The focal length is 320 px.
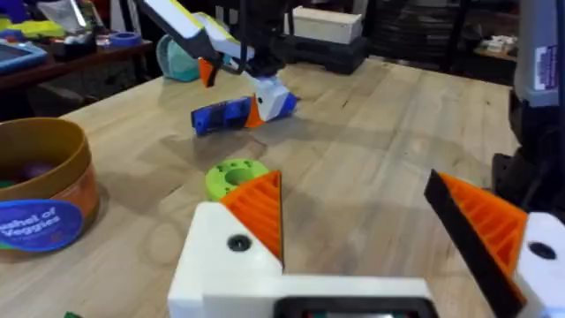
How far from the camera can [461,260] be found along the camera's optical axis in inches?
13.94

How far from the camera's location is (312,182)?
1.501 ft

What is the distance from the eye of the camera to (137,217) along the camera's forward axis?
38.8 centimetres

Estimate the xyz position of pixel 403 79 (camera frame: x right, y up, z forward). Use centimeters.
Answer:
(30.8, 20.4, 79.9)

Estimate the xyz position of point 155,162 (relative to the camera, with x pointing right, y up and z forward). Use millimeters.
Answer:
(-185, -1, 480)

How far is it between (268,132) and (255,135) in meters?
0.024

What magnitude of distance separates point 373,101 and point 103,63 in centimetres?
99.9

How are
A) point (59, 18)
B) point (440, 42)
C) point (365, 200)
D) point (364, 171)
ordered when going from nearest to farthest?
point (365, 200), point (364, 171), point (59, 18), point (440, 42)

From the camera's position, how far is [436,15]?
167.8 cm

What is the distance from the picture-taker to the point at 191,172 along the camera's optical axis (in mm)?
463

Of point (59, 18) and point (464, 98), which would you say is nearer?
point (464, 98)

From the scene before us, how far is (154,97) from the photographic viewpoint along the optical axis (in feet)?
2.172

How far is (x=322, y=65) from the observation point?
86.0cm

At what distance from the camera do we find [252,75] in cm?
51.0

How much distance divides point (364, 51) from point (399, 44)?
110.1 cm

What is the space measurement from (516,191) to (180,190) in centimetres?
42.8

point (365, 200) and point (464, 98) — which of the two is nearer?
point (365, 200)

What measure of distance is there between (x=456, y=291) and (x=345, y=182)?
190 mm

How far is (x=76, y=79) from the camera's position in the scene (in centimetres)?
232.6

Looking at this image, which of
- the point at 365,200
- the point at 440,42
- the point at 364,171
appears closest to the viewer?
the point at 365,200

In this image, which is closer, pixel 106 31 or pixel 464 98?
pixel 464 98

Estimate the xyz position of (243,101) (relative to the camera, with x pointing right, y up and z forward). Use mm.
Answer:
(-64, 107, 563)

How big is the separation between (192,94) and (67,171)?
40.0 centimetres
